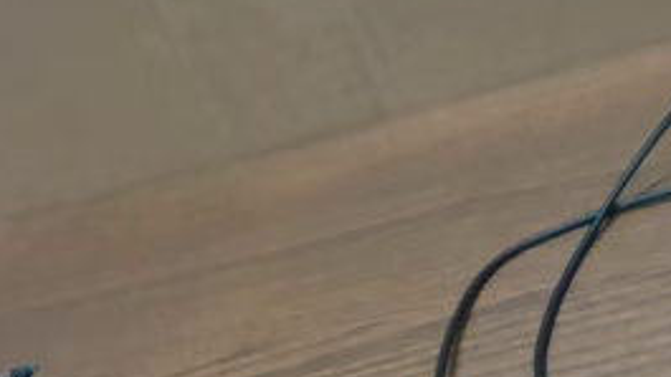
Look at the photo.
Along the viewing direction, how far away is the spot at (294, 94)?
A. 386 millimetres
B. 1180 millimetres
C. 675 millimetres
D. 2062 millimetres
C

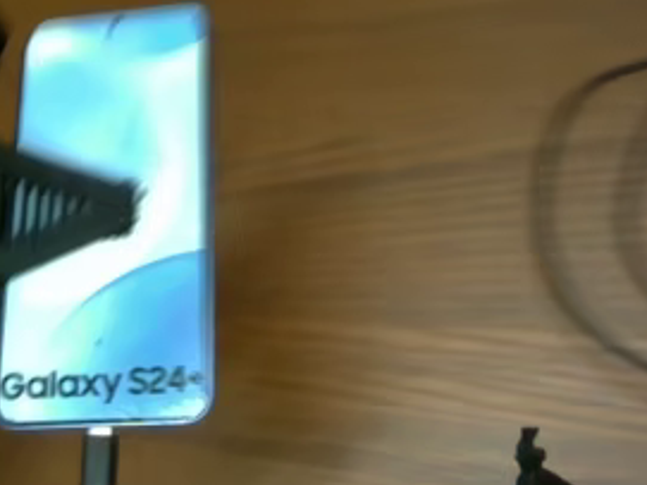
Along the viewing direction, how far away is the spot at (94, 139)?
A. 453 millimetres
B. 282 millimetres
B

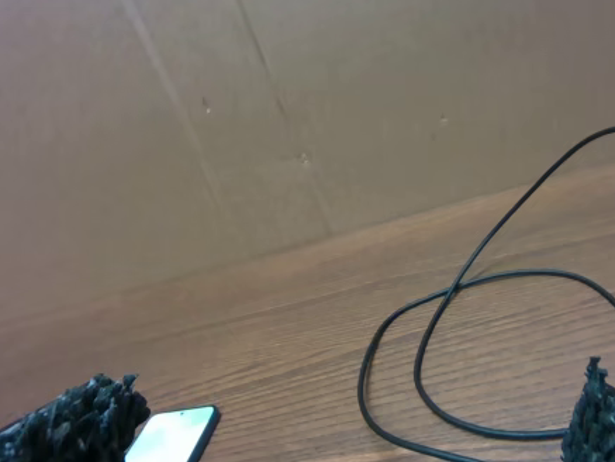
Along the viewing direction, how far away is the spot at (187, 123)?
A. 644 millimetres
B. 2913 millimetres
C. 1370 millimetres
A

